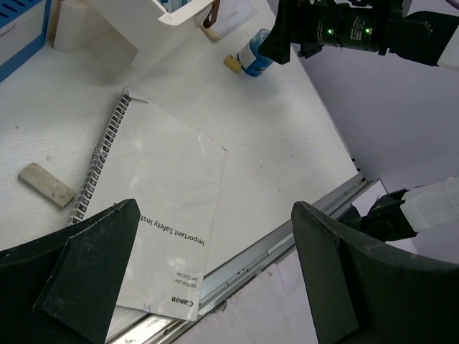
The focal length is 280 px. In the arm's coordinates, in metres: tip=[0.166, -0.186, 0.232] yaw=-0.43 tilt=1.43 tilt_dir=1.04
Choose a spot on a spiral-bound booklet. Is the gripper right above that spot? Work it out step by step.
Spiral-bound booklet: pixel (162, 208)
Spot straight below the gripper: (102, 267)
Gap right in the picture ≈ 0.054 m
Gap up in the picture ≈ 0.077 m
Picture right, in the arm's axes = (cos(yaw), sin(yaw)) = (cos(-0.43), sin(-0.43)) = (0.909, -0.417)
Picture up, in the arm's axes = (-sin(yaw), cos(yaw)) = (0.417, 0.909)
Move = gap right × picture right + gap up × picture up = 0.054 × (0.909, -0.417) + 0.077 × (0.417, 0.909) = (0.081, 0.047) m
Target = tip + move = (0.166, -0.186) + (0.081, 0.047) = (0.247, -0.139) m
Length of the move = √(0.081² + 0.047²) = 0.094 m
Lined up (within 0.02 m)? 0.094 ≥ 0.02, so no
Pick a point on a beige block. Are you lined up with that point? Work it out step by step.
Beige block: pixel (46, 185)
Spot straight below the gripper: (102, 267)
Gap right in the picture ≈ -0.076 m
Gap up in the picture ≈ 0.072 m
Picture right, in the arm's axes = (cos(yaw), sin(yaw)) = (cos(-0.43), sin(-0.43)) = (0.909, -0.417)
Picture up, in the arm's axes = (-sin(yaw), cos(yaw)) = (0.417, 0.909)
Move = gap right × picture right + gap up × picture up = -0.076 × (0.909, -0.417) + 0.072 × (0.417, 0.909) = (-0.039, 0.097) m
Target = tip + move = (0.166, -0.186) + (-0.039, 0.097) = (0.127, -0.089) m
Length of the move = √((-0.039)² + 0.097²) = 0.105 m
Lined up (within 0.02 m)? 0.105 ≥ 0.02, so no
